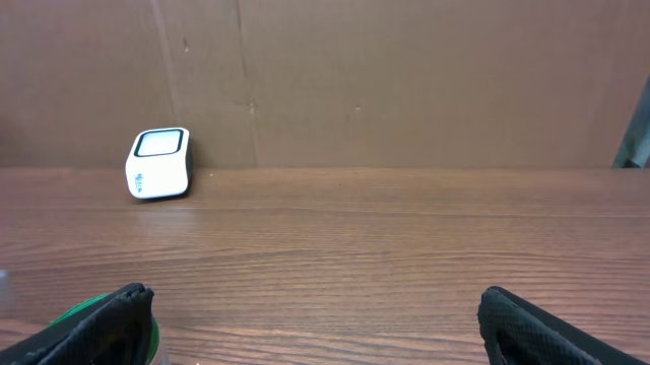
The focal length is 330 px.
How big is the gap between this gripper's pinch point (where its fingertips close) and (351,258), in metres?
0.306

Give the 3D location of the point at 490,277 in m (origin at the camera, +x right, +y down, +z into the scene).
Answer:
(0.183, 0.105, 0.358)

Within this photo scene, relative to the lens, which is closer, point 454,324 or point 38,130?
point 454,324

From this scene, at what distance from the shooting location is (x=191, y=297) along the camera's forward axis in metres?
0.342

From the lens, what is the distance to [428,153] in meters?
0.621

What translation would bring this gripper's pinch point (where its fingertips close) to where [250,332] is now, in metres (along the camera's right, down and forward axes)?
(-0.066, 0.104, 0.208)

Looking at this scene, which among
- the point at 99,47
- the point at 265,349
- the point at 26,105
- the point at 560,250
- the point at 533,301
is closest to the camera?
the point at 265,349

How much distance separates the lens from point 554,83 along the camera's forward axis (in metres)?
0.552

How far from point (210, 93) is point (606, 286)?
2.046ft

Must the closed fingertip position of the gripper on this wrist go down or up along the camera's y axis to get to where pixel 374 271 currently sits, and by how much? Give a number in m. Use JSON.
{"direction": "down", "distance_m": 0.067}

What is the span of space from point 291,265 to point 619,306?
0.332 m

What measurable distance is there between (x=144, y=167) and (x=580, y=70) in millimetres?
722

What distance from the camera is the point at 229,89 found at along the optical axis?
59.3 centimetres

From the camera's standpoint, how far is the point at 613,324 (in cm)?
29.9

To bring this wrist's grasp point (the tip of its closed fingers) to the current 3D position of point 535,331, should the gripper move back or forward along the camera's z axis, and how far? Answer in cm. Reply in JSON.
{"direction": "back", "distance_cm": 2.3}

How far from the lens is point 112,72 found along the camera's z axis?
1.945 feet

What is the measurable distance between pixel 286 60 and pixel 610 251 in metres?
0.530

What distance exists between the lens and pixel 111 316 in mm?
74

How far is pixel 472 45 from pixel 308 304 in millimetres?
478

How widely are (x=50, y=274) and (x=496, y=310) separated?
0.474m

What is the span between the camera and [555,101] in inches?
22.22

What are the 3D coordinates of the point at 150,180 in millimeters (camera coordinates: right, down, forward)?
(-268, 0, 514)

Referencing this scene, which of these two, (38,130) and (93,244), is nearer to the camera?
(93,244)

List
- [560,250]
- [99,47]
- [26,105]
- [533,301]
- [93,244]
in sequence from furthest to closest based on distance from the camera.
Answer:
[26,105] → [99,47] → [93,244] → [560,250] → [533,301]

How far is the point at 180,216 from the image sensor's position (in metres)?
0.489

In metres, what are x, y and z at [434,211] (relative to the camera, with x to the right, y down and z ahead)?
(0.165, 0.045, 0.485)

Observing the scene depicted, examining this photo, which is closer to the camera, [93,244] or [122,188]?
[93,244]
